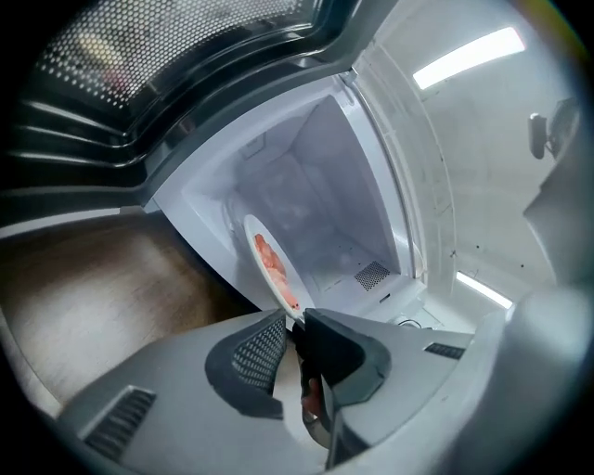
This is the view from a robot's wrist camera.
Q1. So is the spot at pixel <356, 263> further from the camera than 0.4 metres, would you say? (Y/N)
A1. N

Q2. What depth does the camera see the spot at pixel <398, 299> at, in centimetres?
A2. Depth: 21.0 centimetres.

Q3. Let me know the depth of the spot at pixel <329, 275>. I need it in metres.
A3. The camera is 0.303 metres from the spot at pixel <329, 275>.

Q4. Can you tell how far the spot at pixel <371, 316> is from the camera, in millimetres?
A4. I'd say 216 millimetres.

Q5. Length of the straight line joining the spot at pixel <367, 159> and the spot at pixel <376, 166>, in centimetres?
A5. 1.5 centimetres

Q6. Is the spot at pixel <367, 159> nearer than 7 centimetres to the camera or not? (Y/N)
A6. N

